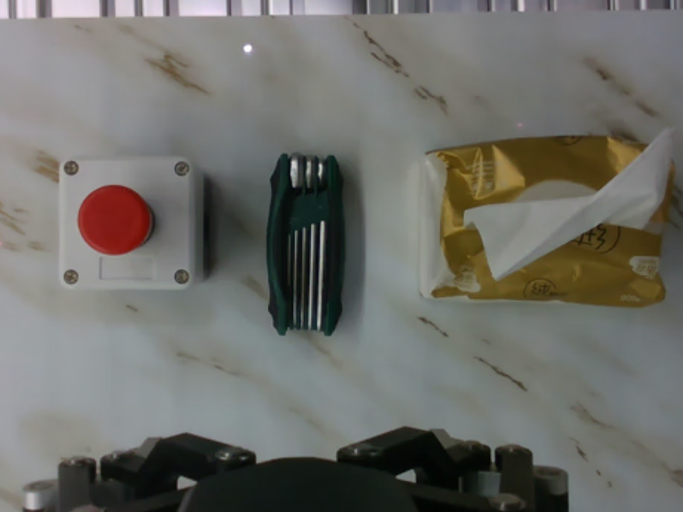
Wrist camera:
the point at column 218, row 373 camera range ... 41.6 centimetres
the point at column 491, row 170 camera range ... 38.1 centimetres
the point at column 553, row 169 camera range ... 38.1 centimetres
